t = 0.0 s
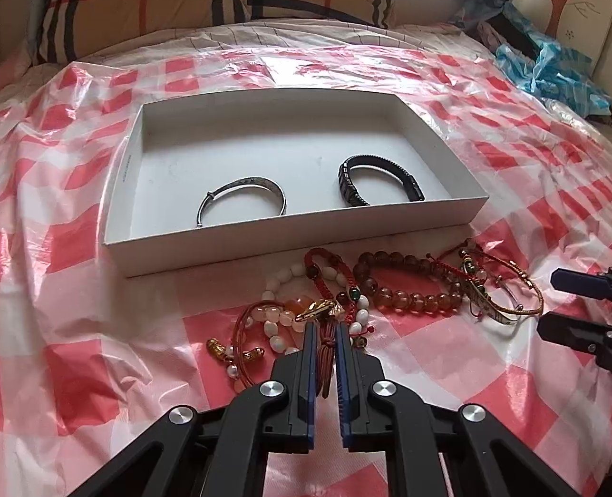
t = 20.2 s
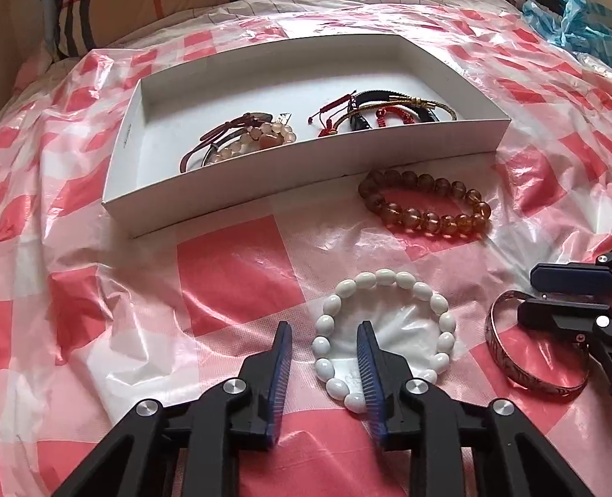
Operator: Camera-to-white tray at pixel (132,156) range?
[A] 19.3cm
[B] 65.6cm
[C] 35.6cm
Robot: [A]
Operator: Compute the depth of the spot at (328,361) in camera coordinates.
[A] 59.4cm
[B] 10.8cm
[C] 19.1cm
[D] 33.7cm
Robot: [B]
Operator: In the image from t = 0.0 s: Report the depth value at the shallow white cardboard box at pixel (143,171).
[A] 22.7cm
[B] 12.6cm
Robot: [A]
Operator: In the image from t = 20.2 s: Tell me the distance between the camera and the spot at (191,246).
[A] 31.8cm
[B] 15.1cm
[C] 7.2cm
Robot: [B]
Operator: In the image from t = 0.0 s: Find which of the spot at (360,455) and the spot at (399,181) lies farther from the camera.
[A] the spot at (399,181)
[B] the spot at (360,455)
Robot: [A]
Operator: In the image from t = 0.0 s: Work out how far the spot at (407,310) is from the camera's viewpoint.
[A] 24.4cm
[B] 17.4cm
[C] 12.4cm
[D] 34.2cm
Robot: [B]
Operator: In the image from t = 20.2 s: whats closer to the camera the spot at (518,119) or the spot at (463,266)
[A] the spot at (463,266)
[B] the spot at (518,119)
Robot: [A]
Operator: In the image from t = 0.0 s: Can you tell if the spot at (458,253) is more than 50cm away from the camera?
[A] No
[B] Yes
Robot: [A]
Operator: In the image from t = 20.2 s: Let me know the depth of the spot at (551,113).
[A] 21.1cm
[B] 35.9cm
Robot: [A]
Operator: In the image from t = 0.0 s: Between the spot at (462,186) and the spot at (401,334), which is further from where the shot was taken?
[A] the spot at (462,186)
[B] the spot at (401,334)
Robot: [A]
